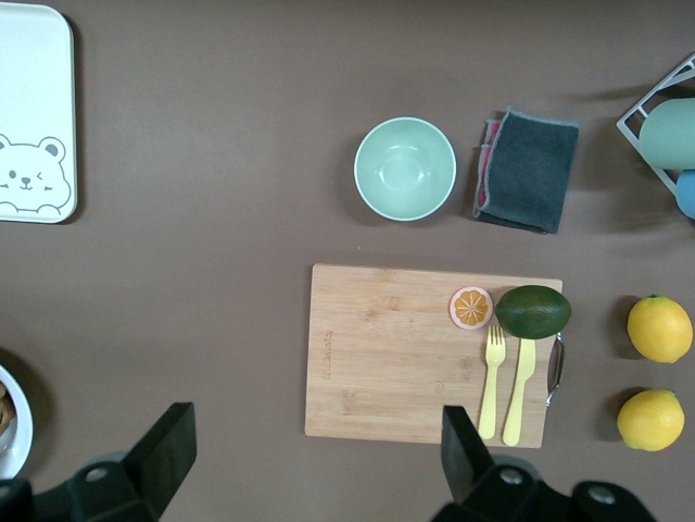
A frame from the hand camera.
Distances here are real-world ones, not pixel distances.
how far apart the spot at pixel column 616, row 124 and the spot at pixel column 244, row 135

18.9 inches

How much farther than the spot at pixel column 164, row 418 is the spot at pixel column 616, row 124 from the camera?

15.8 inches

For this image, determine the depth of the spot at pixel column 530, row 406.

22.4 inches

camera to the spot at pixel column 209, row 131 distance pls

21.4 inches

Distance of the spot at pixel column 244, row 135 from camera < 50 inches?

yes

